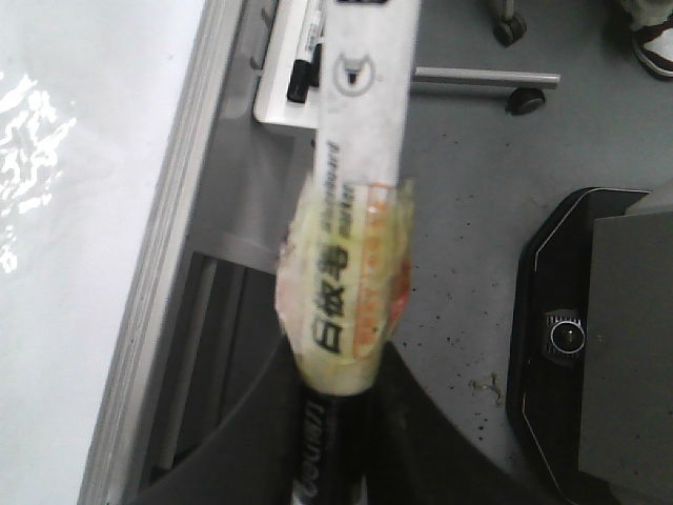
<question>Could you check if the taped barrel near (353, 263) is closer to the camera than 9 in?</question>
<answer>yep</answer>
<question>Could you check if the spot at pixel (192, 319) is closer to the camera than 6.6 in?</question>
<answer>nope</answer>
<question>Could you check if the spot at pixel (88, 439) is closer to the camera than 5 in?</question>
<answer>nope</answer>
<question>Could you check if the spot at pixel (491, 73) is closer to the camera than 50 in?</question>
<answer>yep</answer>
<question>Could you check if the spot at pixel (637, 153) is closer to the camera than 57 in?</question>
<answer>yep</answer>
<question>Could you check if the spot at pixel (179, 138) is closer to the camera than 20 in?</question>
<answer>yep</answer>
